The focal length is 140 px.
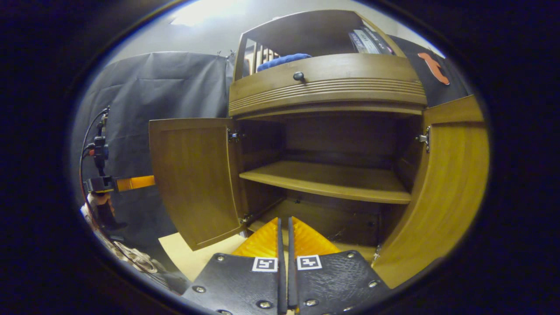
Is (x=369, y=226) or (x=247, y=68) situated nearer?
(x=369, y=226)

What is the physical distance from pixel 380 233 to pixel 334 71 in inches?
21.95

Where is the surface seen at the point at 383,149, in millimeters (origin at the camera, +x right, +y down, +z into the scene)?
(389, -52, 420)

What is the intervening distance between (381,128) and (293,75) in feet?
1.267

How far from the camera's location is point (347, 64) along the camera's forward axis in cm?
19.5

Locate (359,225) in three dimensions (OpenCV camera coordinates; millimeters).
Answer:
(340, 309, 467)

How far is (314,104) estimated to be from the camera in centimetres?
26.2

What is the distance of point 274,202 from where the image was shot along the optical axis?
0.679 m

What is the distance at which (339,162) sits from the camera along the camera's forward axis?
0.525 meters

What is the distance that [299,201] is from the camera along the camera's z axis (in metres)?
0.724

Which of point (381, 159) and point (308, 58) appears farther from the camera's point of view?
point (381, 159)

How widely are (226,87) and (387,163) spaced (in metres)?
1.020

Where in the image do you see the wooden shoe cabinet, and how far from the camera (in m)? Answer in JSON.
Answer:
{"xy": [326, 89], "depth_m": 0.234}

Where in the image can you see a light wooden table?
(183, 254)

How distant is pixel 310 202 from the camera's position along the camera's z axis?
0.695 meters

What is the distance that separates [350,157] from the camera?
0.498 meters

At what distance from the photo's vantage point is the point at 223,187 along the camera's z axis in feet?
1.402

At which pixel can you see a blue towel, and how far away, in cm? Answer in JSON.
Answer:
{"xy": [284, 59], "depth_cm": 29.0}

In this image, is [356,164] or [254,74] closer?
[254,74]

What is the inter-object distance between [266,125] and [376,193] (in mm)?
465

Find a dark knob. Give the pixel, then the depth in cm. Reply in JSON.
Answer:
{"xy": [299, 76], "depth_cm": 24.4}
